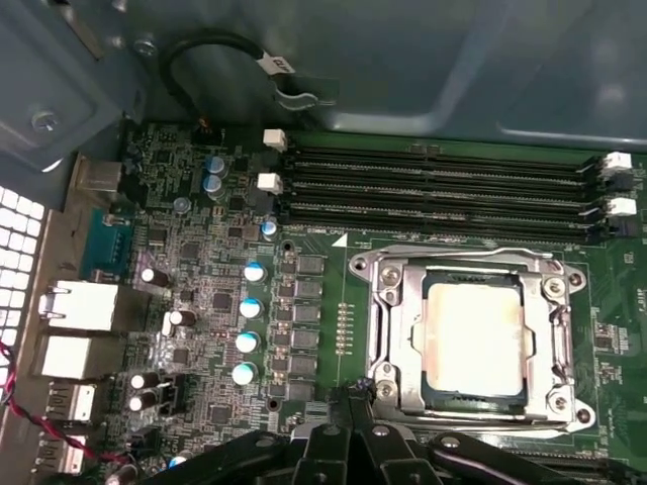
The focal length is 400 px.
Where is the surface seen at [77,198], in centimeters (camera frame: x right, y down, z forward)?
(-9.7, -2.0, 15.8)

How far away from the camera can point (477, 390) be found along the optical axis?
0.158 metres

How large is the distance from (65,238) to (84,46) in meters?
0.073

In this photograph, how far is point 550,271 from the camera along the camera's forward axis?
0.172m

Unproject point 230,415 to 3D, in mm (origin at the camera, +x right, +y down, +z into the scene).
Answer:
(-37, 69, 163)

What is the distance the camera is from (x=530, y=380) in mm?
159

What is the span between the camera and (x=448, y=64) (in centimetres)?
14.5

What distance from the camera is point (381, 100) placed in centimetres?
17.1

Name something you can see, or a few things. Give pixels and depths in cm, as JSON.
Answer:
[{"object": "cpu", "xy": [476, 337], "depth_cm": 16.2}]

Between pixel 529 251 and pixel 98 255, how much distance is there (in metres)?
0.185

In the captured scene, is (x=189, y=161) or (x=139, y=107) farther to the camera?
(x=189, y=161)

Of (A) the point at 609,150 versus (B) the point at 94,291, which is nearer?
(B) the point at 94,291

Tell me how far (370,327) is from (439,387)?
0.116 ft

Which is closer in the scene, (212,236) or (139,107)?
(139,107)

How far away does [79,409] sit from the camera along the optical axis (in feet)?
0.491

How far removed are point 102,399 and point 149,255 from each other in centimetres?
6.1

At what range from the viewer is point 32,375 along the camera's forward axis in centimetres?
14.0

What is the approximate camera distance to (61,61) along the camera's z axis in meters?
0.110
